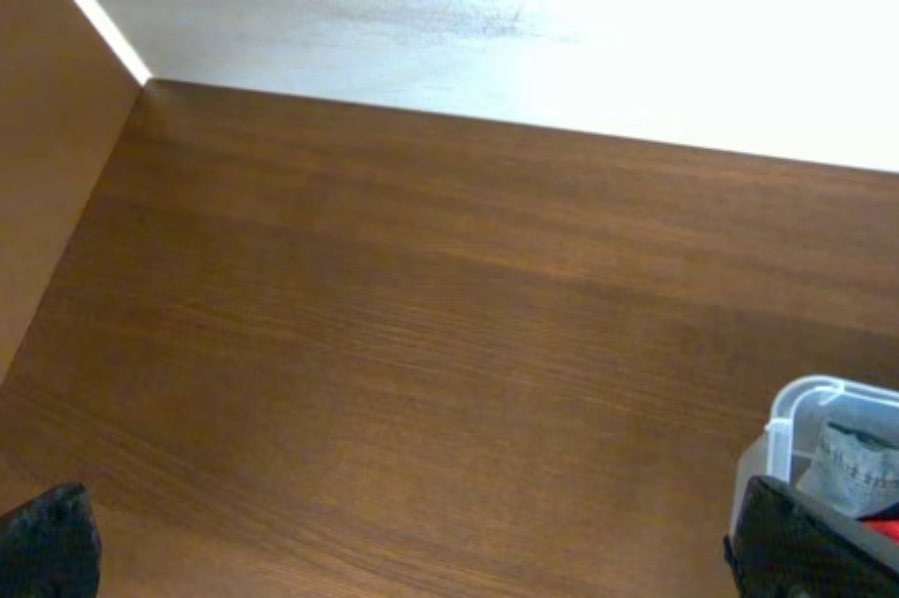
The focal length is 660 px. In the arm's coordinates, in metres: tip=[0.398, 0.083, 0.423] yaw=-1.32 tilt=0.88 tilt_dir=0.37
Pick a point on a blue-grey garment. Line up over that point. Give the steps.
Blue-grey garment: at (865, 474)
Where the gripper would land: (503, 560)
Error right in the picture ≈ 0.217 m
Error up in the picture ≈ 0.047 m
Picture right, in the arm's axes = (cos(yaw), sin(yaw)) = (cos(-1.32), sin(-1.32)) = (0.248, -0.969)
Picture up, in the arm's axes = (-sin(yaw), cos(yaw)) = (0.969, 0.248)
Move = error right × picture right + error up × picture up = 0.217 × (0.248, -0.969) + 0.047 × (0.969, 0.248) = (0.099, -0.199) m
New position = tip + move = (0.398, 0.083) + (0.099, -0.199) = (0.497, -0.116) m
Length of the move = √(0.099² + (-0.199)²) = 0.222 m
Lined up already (within 0.02 m)? 0.222 ≥ 0.02, so no
